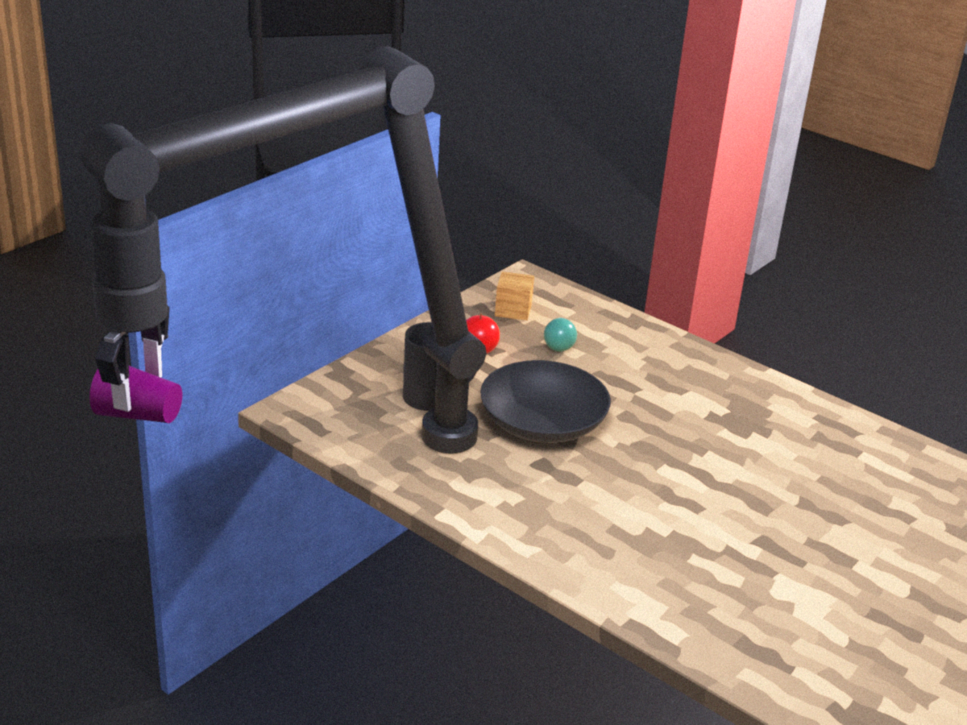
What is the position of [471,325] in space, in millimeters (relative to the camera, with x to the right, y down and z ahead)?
(-20, -60, 2214)

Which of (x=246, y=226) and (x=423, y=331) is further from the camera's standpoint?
(x=246, y=226)

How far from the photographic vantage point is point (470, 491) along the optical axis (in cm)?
193.9

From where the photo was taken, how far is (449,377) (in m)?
1.957

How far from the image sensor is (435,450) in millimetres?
2014

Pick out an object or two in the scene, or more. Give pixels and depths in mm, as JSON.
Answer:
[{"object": "bowl", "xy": [545, 400], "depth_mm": 2135}, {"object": "ball", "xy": [560, 334], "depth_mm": 2233}]

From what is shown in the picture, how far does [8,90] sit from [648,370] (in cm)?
230.5

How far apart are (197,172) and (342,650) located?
223.7 centimetres

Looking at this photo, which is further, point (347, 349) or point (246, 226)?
point (347, 349)

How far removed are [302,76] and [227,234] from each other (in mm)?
3163

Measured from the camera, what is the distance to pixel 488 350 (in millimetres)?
2222

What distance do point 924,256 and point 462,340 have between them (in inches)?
109.32

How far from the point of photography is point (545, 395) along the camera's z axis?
7.026 feet

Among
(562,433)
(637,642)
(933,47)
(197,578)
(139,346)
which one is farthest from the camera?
(933,47)

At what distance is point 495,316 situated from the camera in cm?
235.2

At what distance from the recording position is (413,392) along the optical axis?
209.0 cm

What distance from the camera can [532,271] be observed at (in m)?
2.494

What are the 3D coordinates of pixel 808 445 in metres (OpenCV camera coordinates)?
(0.494, 0.125, 2.086)
